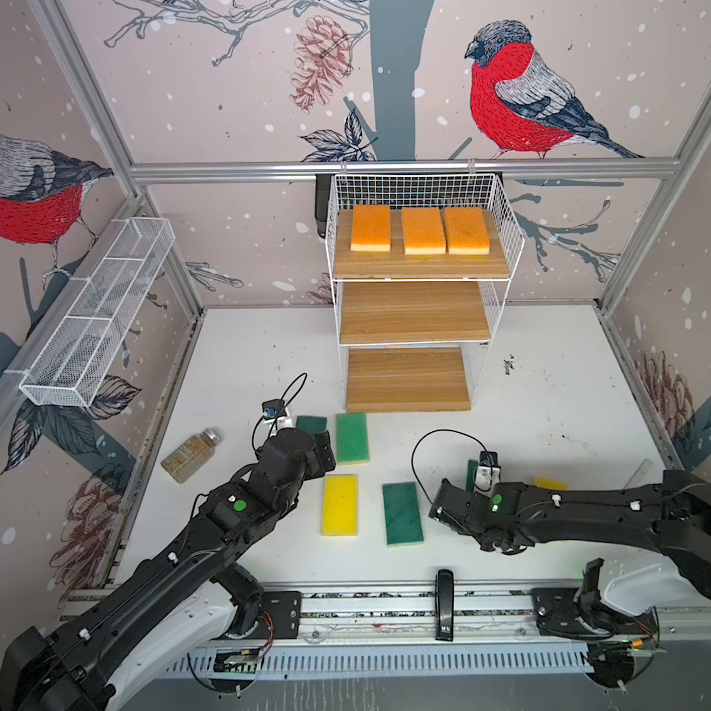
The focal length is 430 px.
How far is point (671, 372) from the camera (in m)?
0.996
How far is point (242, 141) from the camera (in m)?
0.919
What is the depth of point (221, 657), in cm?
71.7
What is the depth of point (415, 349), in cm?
114.5
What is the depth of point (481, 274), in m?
0.710
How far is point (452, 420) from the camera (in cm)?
100.1
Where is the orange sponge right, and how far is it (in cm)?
(467, 233), 74.7 cm
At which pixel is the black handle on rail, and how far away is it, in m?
(444, 582), 0.750 m
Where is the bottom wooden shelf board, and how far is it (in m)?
(379, 380), 1.060 m
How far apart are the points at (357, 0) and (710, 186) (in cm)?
84.2
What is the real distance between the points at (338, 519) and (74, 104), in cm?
93.2
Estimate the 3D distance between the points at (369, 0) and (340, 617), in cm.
107.8
